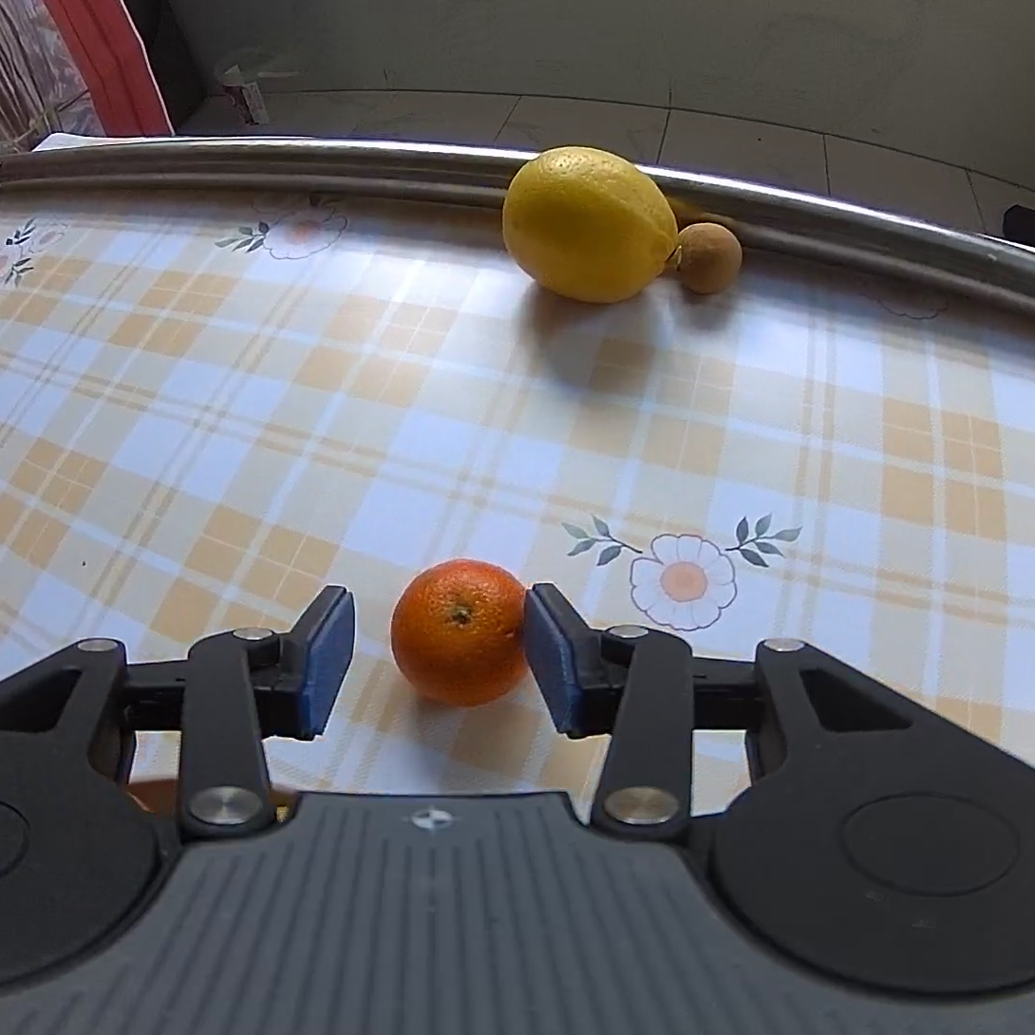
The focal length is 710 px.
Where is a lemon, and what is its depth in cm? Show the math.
Pixel: (587, 222)
Edges: (520, 170), (652, 278)
Apparent size = √((652 - 520)² + (278 - 170)²) = 171 px
True size ≈ 6.0 cm
Depth = focal length × true size / apparent size = 710 × 6.0 / 171 = 24.9 cm
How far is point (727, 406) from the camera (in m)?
0.224
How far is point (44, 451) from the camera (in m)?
0.269
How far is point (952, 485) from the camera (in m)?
0.188
